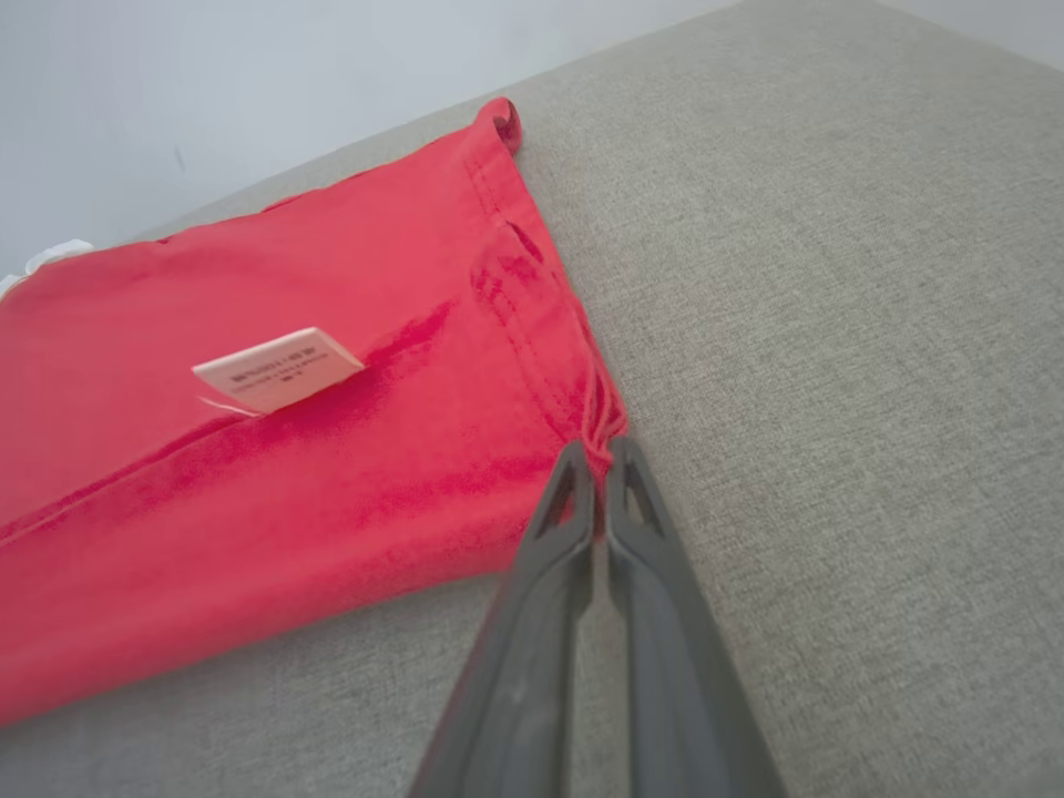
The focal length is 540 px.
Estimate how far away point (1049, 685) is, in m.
0.089
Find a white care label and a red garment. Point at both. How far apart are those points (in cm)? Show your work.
White care label: pixel (277, 372), depth: about 13.9 cm
Red garment: pixel (149, 528), depth: about 13.4 cm
Gap in the image plane: about 5.0 cm
Depth gap = 13.9 - 13.4 = 0.5 cm
Straight-line distance = sqrt(gap in the image plane^2 + depth gap^2) = sqrt(5.0^2 + 0.5^2) = 5.0 cm
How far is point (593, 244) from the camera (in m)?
0.180
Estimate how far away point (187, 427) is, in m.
0.153
